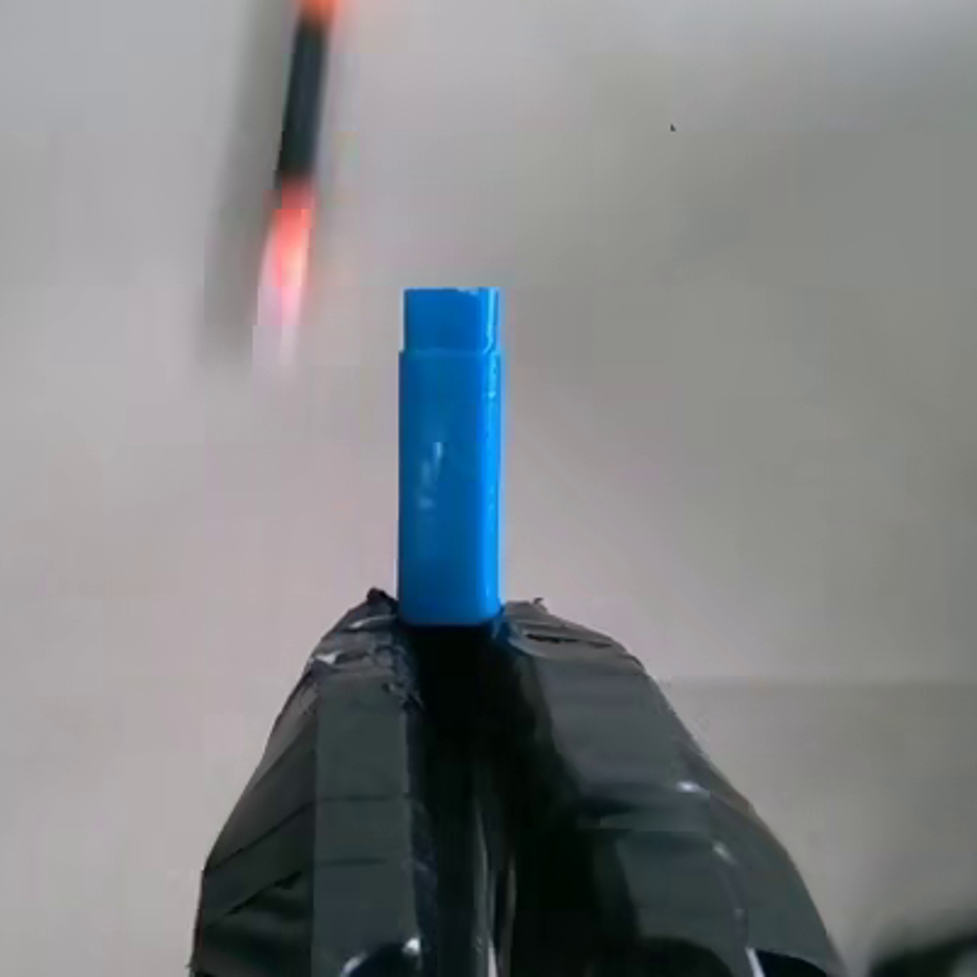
1. Estimate the camera's range to the blue pen @ [450, 448]. No need to be exact.
4 inches
